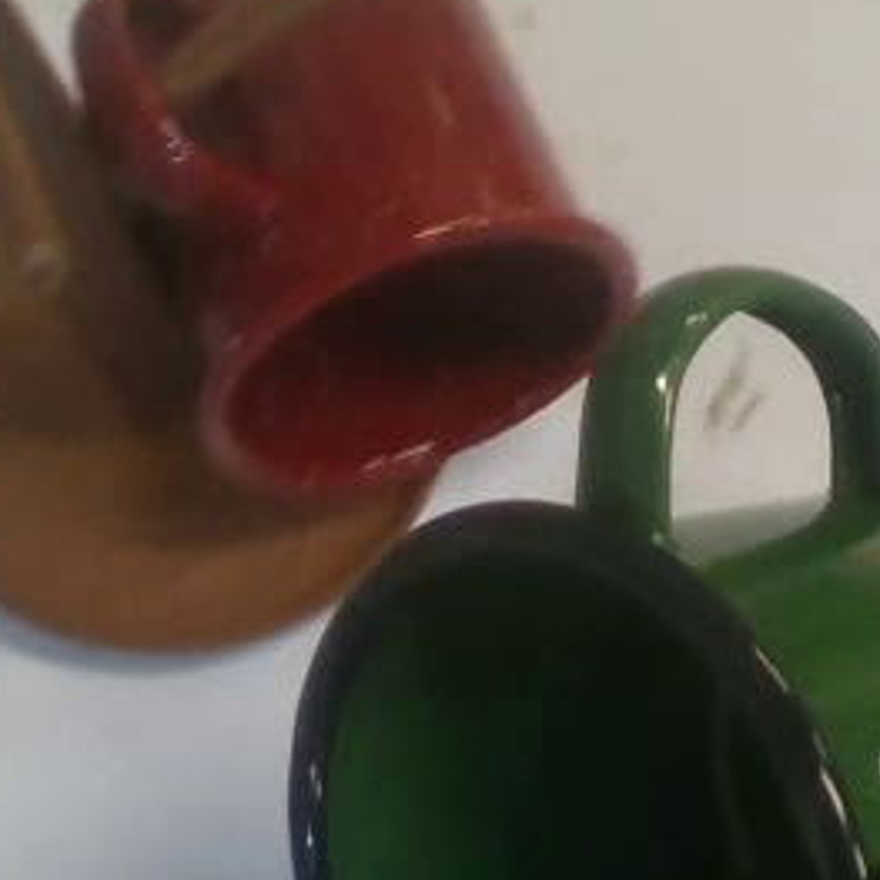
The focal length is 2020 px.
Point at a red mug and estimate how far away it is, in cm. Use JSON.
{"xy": [440, 309], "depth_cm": 45.9}
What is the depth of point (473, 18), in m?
0.419
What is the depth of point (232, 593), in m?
0.482
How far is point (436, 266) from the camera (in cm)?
45.9
